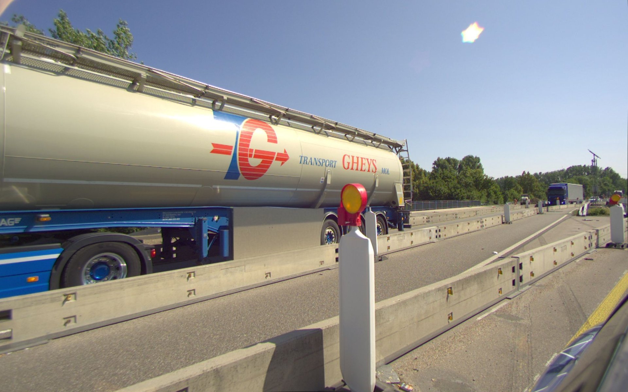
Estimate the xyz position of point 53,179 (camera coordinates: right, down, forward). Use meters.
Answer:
(-3.64, -0.18, 4.62)

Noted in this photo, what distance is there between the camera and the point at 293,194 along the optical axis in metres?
8.42

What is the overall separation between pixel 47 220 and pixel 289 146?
481 cm

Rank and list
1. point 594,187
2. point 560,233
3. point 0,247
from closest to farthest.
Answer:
point 0,247 → point 560,233 → point 594,187

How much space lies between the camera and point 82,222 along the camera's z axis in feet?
16.7

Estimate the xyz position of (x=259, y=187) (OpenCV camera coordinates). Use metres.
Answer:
(-1.16, -0.12, 7.48)

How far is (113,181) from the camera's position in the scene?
5.18 m

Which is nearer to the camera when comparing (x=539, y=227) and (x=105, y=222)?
(x=105, y=222)

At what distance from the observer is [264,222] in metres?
7.20

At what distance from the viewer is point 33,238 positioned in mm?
5821

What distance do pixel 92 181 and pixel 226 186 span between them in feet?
7.93

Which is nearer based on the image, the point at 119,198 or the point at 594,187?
the point at 119,198

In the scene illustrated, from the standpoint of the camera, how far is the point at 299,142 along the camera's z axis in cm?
819

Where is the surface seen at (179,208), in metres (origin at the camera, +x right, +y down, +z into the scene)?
(-2.56, 0.30, 6.35)

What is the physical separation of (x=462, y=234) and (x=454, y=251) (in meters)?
4.99

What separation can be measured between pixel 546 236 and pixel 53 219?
14.8 metres

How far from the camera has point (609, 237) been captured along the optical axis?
10.5 meters

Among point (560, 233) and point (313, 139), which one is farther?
point (560, 233)

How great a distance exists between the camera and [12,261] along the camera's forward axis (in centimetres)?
416

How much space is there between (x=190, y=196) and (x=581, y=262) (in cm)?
855

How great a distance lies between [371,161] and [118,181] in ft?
24.5

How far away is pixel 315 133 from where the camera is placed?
355 inches

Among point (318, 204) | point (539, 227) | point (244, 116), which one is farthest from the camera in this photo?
point (539, 227)
